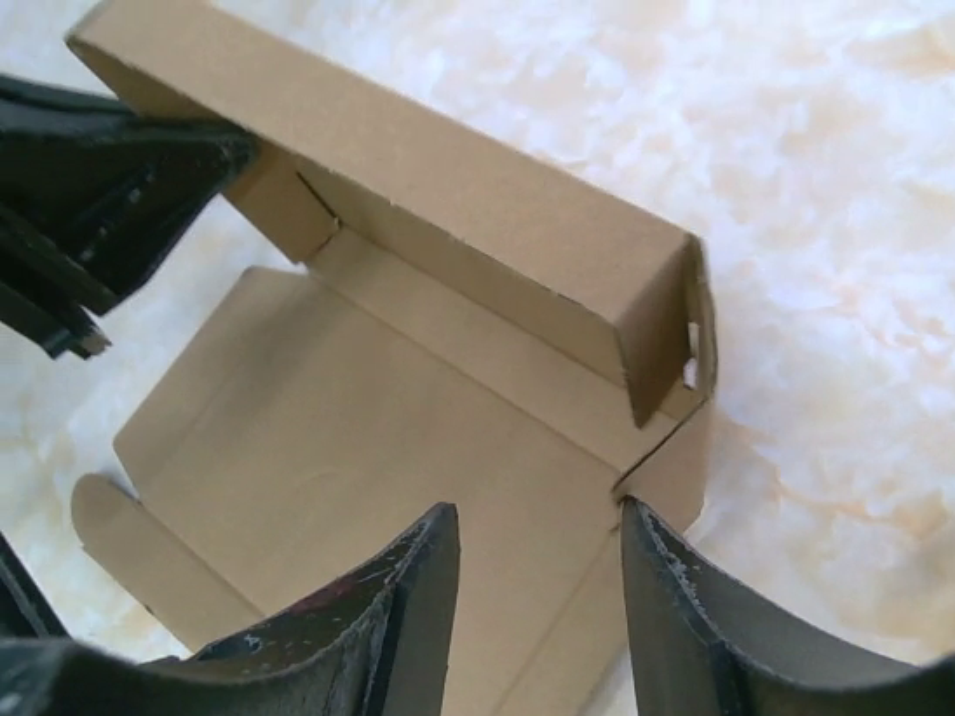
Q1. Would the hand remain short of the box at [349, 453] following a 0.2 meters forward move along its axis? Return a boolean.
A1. false

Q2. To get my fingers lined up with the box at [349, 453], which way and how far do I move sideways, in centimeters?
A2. 8.7 centimeters left

